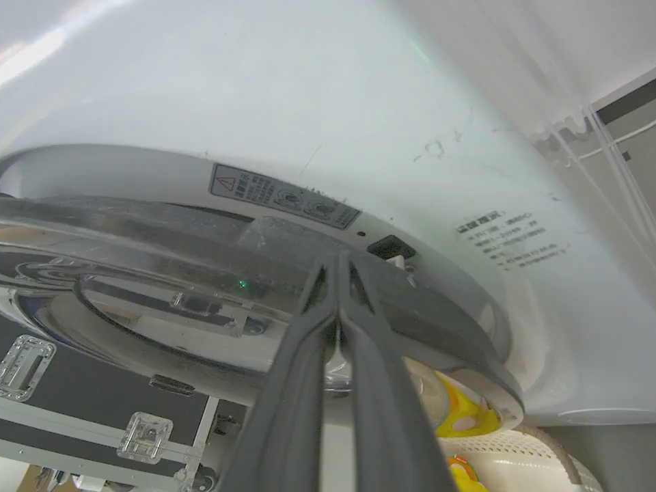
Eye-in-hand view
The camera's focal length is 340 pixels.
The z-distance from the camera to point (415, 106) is 103 millimetres.
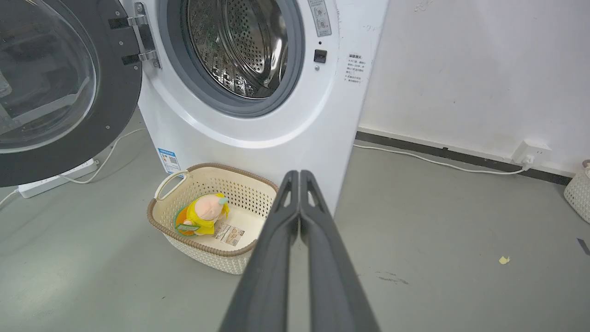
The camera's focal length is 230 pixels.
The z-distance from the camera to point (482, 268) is 609 millimetres.
